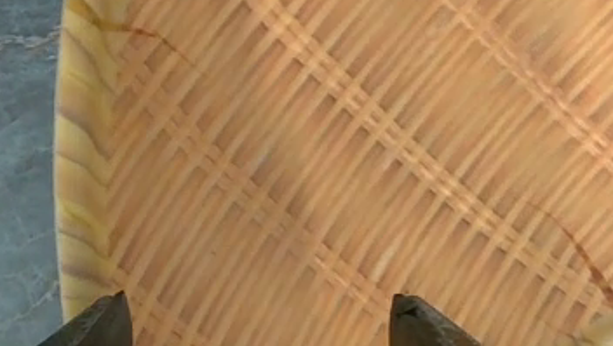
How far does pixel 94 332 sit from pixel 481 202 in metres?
0.13

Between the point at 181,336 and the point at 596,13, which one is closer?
the point at 181,336

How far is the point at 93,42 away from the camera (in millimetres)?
156

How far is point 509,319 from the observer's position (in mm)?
216

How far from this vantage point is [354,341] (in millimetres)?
203

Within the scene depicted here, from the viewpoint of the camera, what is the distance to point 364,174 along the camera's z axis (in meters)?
0.20

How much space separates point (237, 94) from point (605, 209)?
0.11 m

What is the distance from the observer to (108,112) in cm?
16.3

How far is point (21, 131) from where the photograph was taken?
0.19 metres

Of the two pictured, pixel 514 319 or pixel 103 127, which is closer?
pixel 103 127

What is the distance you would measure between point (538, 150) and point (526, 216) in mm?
19

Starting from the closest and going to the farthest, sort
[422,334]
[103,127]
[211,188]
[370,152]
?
[422,334] < [103,127] < [211,188] < [370,152]

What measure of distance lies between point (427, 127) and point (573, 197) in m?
0.05

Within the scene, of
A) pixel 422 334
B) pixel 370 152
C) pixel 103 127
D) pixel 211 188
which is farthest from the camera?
pixel 370 152

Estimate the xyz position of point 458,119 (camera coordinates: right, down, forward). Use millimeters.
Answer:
(42, -15, 212)

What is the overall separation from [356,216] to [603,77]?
8.2 cm

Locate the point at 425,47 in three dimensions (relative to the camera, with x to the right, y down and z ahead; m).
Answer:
(0.032, -0.033, 0.207)

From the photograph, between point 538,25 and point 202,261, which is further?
point 538,25

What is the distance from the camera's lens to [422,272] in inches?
8.35

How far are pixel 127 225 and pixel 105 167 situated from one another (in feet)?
0.05

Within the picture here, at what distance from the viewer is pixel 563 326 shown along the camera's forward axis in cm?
21.6

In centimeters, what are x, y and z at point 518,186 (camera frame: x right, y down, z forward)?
(6.0, 0.4, 21.8)

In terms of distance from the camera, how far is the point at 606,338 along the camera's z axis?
211 millimetres
